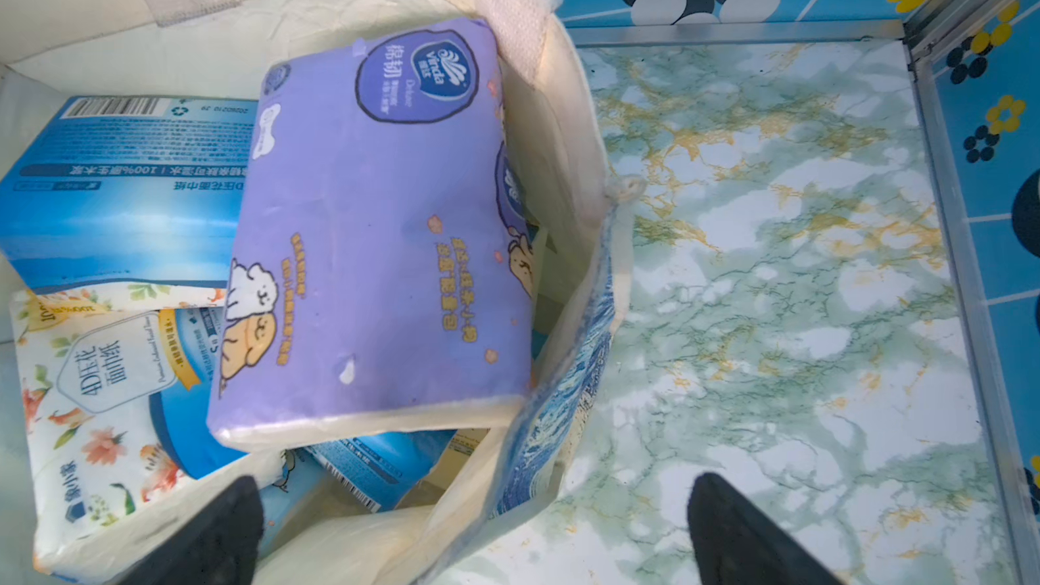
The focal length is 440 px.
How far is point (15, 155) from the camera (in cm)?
21.0
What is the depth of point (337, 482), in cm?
27.6
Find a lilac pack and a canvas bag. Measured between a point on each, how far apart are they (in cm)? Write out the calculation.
Lilac pack: pixel (380, 297), depth ≈ 12.8 cm
Canvas bag: pixel (174, 12), depth ≈ 20.2 cm
Gap in the image plane ≈ 15.8 cm
Depth gap = 20.2 − 12.8 = 7.4 cm
Straight-line distance = √(gap in the image plane² + depth gap²) = √(15.8² + 7.4²) = 17.4 cm
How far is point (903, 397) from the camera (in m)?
0.358
